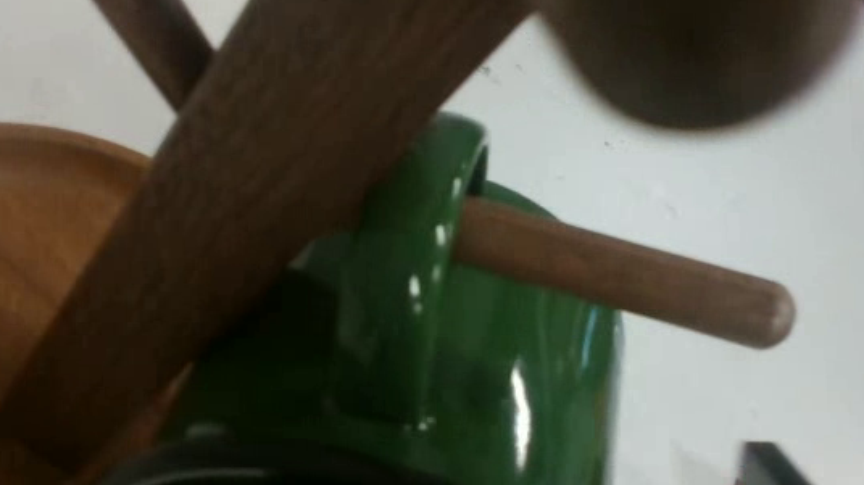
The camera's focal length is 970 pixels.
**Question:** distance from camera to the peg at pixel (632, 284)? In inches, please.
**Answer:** 5.1 in.

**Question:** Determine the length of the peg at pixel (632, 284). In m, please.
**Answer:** 0.045 m.

